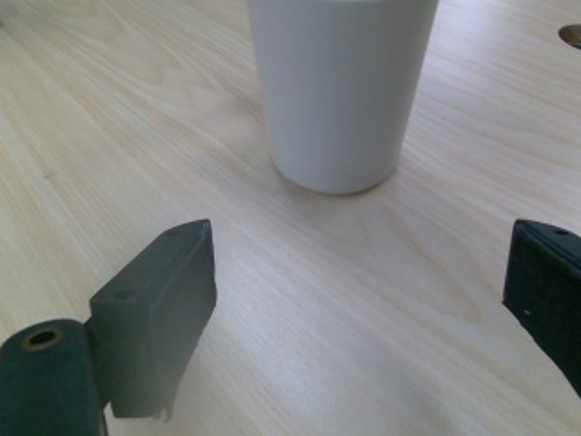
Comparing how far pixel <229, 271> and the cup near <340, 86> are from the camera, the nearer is the cup near <340, 86>.
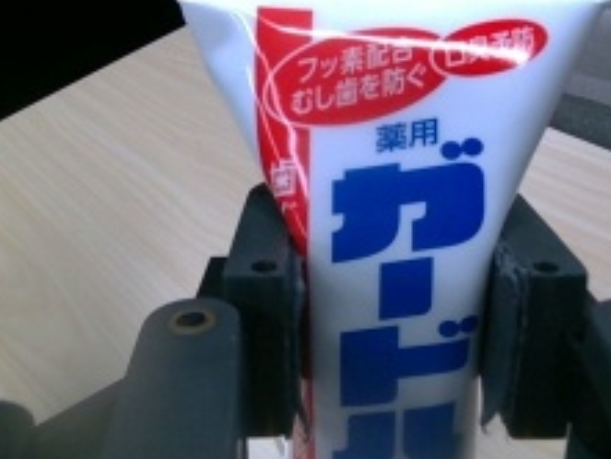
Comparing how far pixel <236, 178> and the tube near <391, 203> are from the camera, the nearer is the tube near <391, 203>.
